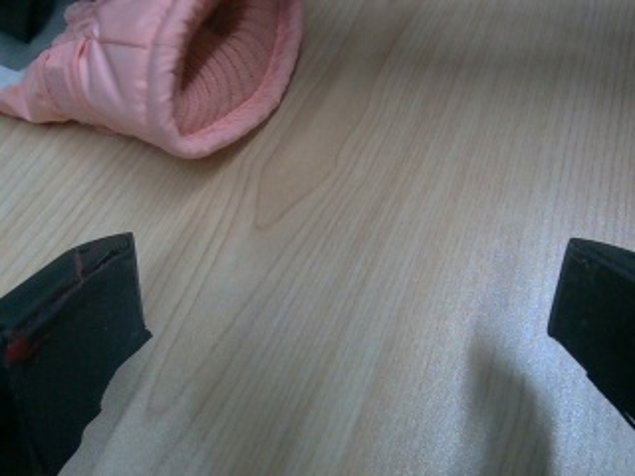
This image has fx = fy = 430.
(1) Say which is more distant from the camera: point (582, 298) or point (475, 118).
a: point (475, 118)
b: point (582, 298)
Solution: a: point (475, 118)
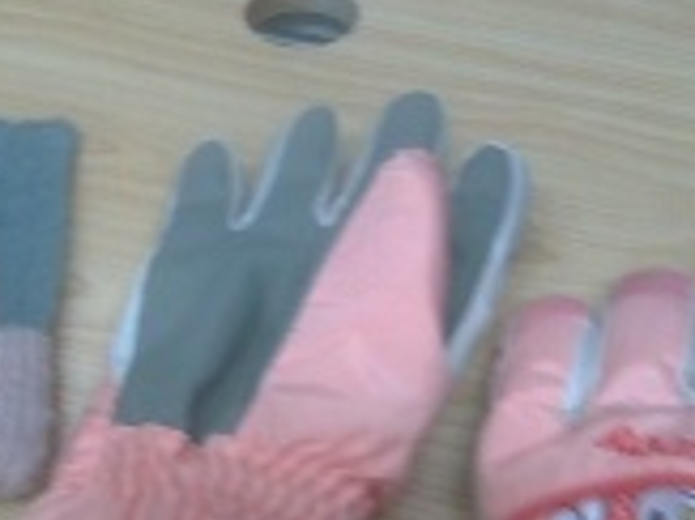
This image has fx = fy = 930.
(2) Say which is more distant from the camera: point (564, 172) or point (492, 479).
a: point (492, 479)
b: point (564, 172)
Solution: b: point (564, 172)
